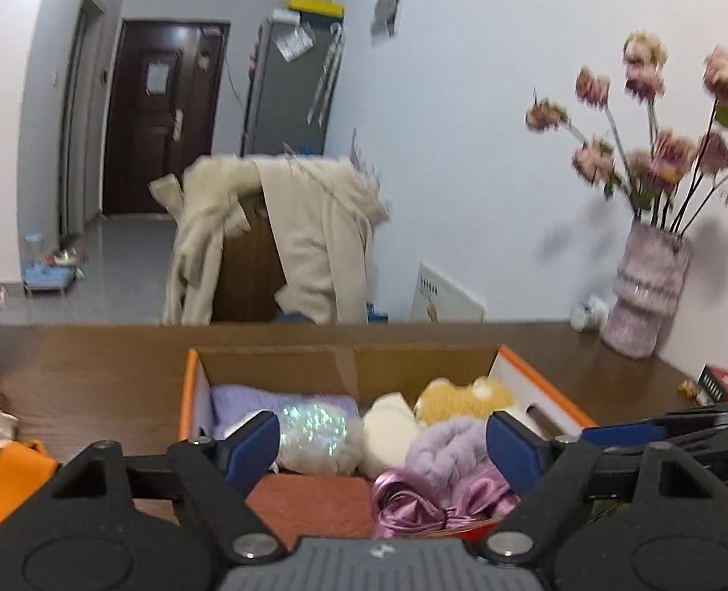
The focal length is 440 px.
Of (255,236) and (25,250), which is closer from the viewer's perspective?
(255,236)

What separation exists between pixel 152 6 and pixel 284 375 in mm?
4698

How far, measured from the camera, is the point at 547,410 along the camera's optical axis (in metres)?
0.387

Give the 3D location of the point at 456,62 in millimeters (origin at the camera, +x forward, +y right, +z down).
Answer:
(1400, 326, -854)

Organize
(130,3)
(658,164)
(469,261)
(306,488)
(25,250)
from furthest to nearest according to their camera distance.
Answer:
(130,3) > (25,250) > (469,261) > (658,164) > (306,488)

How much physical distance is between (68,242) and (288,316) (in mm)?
3107

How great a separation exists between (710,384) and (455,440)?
0.500 metres

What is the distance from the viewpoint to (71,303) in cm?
209.4

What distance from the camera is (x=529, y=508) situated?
6.8 centimetres

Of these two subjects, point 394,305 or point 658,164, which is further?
point 394,305

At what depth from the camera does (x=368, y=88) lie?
86.08 inches

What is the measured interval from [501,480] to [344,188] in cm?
92.2

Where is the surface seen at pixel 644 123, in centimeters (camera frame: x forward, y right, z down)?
(72.7, 58.5, -37.2)

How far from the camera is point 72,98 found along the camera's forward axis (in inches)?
107.87

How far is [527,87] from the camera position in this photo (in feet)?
3.519

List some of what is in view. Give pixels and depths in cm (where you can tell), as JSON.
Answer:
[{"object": "box", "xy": [186, 389]}, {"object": "counter", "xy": [94, 365], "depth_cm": 42.5}]

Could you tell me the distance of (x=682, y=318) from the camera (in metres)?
0.667

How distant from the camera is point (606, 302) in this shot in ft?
2.799
